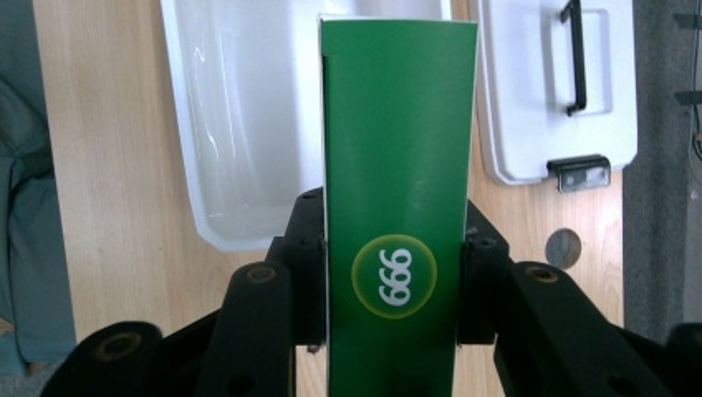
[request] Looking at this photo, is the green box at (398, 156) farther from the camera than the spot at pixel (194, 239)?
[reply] No
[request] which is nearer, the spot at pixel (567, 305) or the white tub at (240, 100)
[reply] The spot at pixel (567, 305)
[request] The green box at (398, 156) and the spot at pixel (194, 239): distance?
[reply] 309 mm
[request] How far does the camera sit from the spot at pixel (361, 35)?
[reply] 69 mm
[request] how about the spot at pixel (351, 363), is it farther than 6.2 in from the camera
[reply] No
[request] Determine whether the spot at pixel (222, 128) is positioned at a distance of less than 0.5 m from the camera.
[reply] Yes
